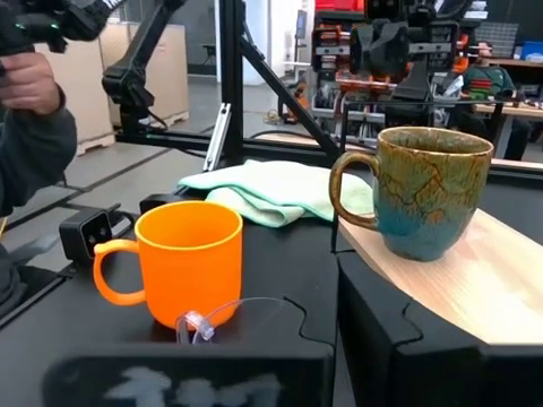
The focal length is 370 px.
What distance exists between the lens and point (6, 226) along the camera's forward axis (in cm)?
227.9

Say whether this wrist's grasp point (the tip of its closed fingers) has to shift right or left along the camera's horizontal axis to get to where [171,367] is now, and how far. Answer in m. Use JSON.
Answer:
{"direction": "left", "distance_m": 0.028}

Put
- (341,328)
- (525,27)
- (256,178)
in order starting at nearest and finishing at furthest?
(341,328)
(256,178)
(525,27)

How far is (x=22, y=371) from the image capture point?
287 mm

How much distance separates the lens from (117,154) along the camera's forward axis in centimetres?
360.8

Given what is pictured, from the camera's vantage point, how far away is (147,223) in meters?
0.319

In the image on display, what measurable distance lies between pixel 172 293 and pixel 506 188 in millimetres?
636

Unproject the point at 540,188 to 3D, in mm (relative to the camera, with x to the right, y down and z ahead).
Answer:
(512, -29, 653)

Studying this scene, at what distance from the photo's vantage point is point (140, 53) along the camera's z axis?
809 mm

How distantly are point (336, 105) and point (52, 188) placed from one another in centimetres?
217.7

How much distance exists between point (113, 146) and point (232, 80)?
3.494 meters

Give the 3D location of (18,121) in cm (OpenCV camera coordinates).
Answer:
(-37.0, -12.0, 56.1)

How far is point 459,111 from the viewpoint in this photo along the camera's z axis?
2343 mm

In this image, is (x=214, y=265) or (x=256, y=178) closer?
(x=214, y=265)

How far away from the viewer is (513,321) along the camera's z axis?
10.75 inches

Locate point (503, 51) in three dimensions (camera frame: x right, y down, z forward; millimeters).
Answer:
(2471, -1618, 3678)

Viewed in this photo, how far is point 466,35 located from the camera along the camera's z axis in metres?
2.098

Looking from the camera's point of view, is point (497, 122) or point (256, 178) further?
point (497, 122)

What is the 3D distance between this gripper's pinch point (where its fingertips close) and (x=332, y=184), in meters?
0.230

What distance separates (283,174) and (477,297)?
1.186 ft

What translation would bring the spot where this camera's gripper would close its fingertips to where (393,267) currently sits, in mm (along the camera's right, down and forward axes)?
(97, 41, 229)

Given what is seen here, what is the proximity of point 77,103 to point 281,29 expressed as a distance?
2673mm

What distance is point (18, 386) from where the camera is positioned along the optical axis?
10.85 inches

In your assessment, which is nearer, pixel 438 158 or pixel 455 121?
pixel 438 158

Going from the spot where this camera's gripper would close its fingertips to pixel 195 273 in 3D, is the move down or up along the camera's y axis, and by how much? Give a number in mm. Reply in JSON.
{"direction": "down", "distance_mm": 35}

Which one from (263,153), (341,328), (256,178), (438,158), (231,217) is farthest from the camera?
(263,153)

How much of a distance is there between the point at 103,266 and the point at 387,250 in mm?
307
